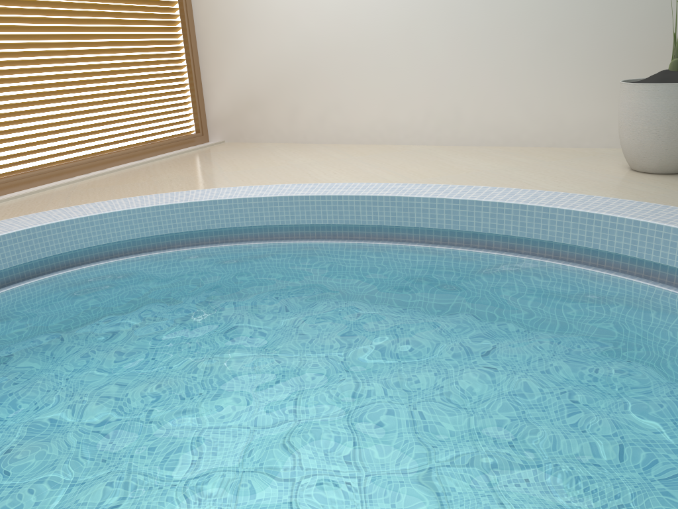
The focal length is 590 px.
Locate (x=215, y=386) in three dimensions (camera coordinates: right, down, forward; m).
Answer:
(-0.49, 0.53, 2.34)

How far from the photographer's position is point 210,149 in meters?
6.62

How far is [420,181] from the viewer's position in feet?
14.7

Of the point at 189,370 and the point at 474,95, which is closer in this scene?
the point at 189,370

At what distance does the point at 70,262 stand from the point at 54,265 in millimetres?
96

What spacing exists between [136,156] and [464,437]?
5155 millimetres

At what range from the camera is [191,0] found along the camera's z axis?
6.67 meters

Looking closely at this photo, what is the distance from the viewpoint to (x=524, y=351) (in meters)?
2.46

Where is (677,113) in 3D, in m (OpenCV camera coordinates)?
(2.29, -0.96, 3.98)

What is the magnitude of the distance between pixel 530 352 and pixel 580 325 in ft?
1.19

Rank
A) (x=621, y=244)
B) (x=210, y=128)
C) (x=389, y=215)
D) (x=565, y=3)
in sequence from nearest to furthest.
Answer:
(x=621, y=244), (x=389, y=215), (x=565, y=3), (x=210, y=128)

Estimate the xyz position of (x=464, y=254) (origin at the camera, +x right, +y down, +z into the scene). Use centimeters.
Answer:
(78, 0, 363)

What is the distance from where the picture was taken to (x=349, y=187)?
405 cm

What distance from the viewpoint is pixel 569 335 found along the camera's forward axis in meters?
2.57

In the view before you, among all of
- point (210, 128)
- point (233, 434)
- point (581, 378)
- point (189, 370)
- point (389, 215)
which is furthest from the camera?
point (210, 128)

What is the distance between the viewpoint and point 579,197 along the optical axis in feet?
11.3

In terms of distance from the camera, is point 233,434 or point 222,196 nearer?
point 233,434

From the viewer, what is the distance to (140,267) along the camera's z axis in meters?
3.74

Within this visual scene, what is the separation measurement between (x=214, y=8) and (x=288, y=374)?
5422 millimetres

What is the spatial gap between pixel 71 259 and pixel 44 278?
0.23 metres

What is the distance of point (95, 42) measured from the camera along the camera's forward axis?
5.81m

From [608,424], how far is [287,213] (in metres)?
2.51

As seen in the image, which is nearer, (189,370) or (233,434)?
(233,434)
